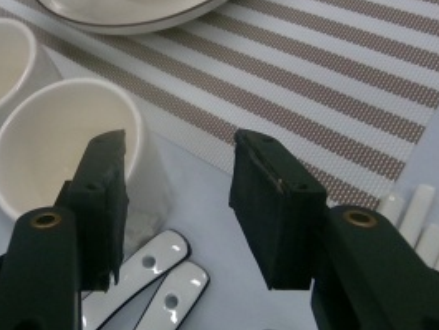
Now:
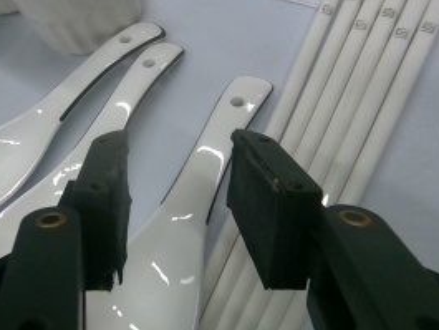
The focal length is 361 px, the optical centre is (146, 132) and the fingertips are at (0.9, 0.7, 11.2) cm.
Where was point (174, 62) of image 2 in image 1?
[199, 299]
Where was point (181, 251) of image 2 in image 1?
out of view
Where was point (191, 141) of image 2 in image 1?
out of view
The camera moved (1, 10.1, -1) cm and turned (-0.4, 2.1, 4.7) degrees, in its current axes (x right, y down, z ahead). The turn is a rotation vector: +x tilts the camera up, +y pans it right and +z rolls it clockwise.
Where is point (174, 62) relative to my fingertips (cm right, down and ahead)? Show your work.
Match in image 1: (199, 299)
Lens distortion: small
Without the rotation = (199, 299) rotated by (0.4, -2.1, -4.7) degrees = (199, 291)
Shift in y = 291 - 62 = 229 px
Pixels from centre = 291 - 132 = 159 px
Depth = (focal length * move down - pixels from centre * move ahead) / shift = (361 * 10.1 - 159 * (-1)) / 229 = (3646.1 - (-159)) / 229 = 3805.1 / 229 = 16.6 cm
Right of the camera = (x - centre x) * depth / focal length = (174 - 146) * 16.6 / 361 = 1.3 cm
Down from the camera = (y - centre y) * depth / focal length = (62 - 132) * 16.6 / 361 = -3.2 cm
Offset = (right, down, depth) - fingertips = (1.3, -3.2, 16.6) - (0.9, 0.7, 11.2) = (0.4, -3.9, 5.4) cm
If I closed now, would that point be between the fingertips? no
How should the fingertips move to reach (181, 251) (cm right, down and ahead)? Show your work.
Match in image 1: out of view, so can't triangulate
Estimated depth: about 12.7 cm
Right of the camera = (x - centre x) * depth / focal length = (181 - 146) * 12.7 / 361 = 1.2 cm
Down from the camera = (y - centre y) * depth / focal length = (251 - 132) * 12.7 / 361 = 4.2 cm
Offset = (right, down, depth) - fingertips = (1.2, 4.2, 12.7) - (0.9, 0.7, 11.2) = (0.3, 3.5, 1.5) cm
If I closed now, would that point be between the fingertips? no
